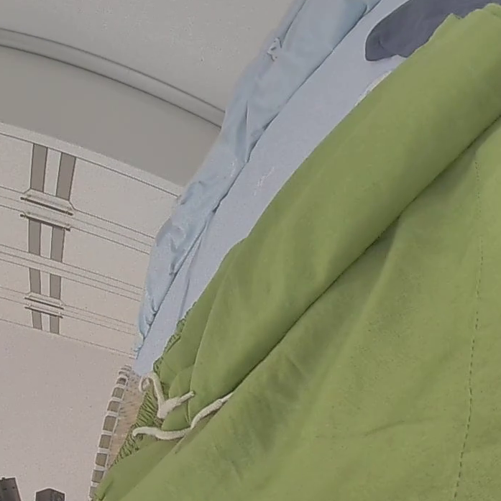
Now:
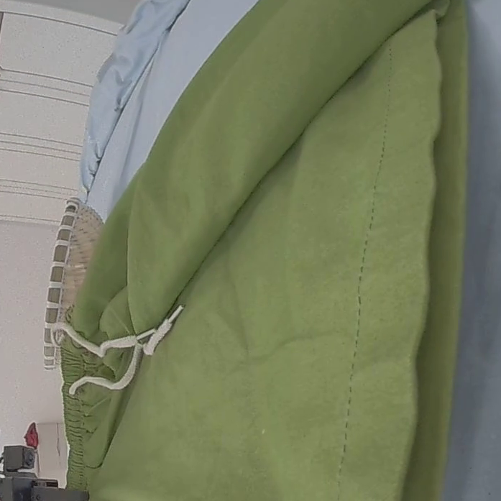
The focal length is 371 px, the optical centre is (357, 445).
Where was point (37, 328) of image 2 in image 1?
[87, 444]
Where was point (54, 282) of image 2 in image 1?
[102, 448]
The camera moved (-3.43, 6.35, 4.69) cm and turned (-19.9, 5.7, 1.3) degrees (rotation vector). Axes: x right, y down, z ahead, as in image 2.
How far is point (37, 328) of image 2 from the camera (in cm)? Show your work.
Same point in image 1: (87, 444)
Lens distortion: too large to triangulate
Depth by eye ≈ 200.6 cm
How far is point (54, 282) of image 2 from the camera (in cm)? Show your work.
Same point in image 1: (102, 448)
Lens distortion: too large to triangulate
Depth by eye ≈ 36.8 cm
